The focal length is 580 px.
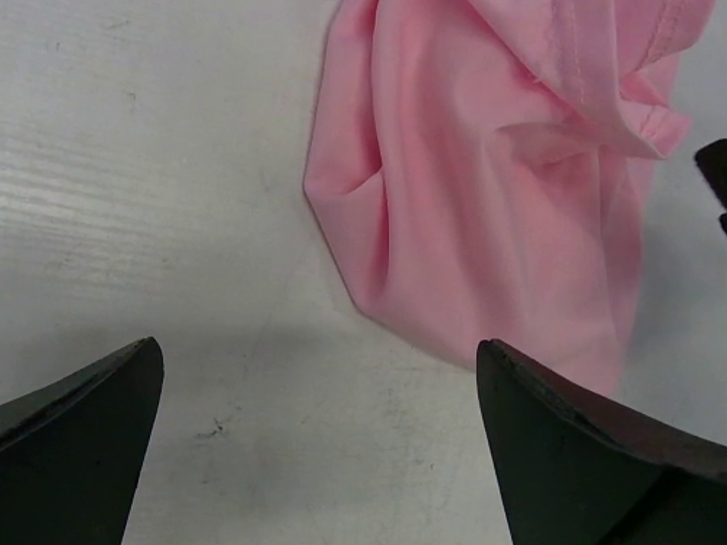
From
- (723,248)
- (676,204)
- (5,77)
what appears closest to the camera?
(5,77)

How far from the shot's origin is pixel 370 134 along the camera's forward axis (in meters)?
0.231

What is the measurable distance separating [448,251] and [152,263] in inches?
4.55

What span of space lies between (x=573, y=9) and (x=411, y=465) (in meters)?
0.195

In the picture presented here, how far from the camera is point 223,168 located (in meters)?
0.212

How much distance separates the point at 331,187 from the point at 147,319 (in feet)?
0.290

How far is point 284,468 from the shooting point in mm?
228

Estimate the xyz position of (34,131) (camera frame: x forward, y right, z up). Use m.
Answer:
(0.178, -0.105, 0.045)

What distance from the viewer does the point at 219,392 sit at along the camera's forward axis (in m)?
0.213

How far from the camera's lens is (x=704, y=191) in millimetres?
389

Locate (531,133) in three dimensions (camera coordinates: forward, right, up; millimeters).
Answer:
(222, 64, 53)

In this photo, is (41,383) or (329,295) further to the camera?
(329,295)

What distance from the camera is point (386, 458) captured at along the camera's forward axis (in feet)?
0.838

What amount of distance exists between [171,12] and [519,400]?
0.176m

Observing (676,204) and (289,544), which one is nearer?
(289,544)

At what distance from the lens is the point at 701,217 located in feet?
1.272

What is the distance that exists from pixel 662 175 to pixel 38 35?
0.343m

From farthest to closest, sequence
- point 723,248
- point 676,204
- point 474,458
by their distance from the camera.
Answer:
point 723,248, point 676,204, point 474,458

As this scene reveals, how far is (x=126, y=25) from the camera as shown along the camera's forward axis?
0.193 metres

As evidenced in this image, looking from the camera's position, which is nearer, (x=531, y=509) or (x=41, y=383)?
(x=531, y=509)

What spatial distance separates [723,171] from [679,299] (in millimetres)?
182

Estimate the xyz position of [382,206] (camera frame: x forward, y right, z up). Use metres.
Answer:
(0.228, 0.007, 0.026)

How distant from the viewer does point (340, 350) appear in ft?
0.791
